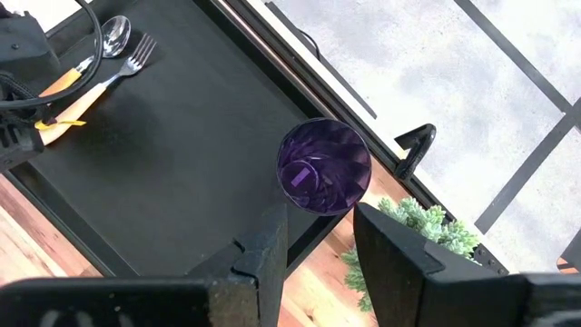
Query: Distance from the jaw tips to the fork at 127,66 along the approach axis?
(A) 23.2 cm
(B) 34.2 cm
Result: (B)
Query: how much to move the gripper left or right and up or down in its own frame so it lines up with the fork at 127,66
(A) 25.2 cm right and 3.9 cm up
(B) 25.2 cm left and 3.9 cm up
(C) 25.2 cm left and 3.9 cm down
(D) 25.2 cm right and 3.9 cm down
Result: (B)
